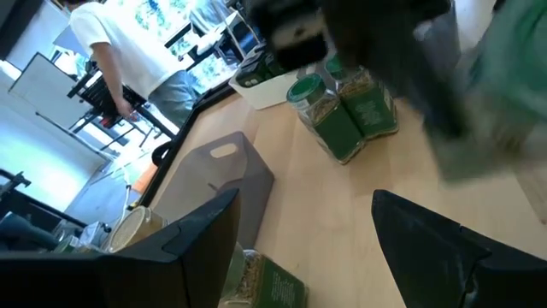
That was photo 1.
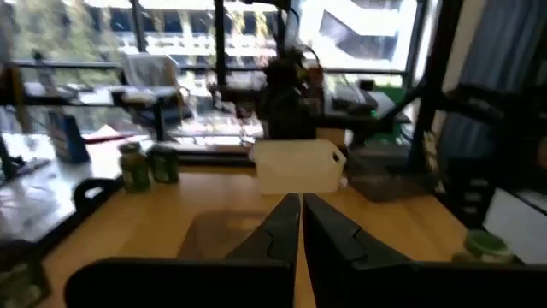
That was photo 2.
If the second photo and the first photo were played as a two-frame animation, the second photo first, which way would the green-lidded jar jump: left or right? Right
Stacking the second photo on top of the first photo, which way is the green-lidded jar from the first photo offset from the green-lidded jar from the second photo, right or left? Right
